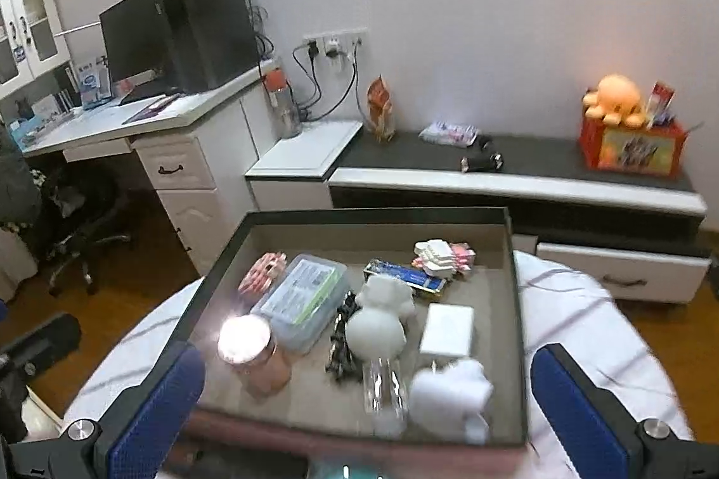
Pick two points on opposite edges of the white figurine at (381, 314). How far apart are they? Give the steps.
Physical size ≈ 7.2 cm
Edges: (366, 362), (394, 278)
Size in the image = √((394 - 366)² + (362 - 278)²) = 89 px
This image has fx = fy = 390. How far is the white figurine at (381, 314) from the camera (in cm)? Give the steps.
Depth = focal length · physical size / size in the image = 390 · 7.2 / 89 = 31.6 cm
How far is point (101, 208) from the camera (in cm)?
167.7
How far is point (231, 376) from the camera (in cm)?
32.5
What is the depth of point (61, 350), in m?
0.13
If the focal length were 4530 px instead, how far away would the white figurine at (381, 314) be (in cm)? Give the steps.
Depth = focal length · physical size / size in the image = 4530 · 7.2 / 89 = 366.5 cm
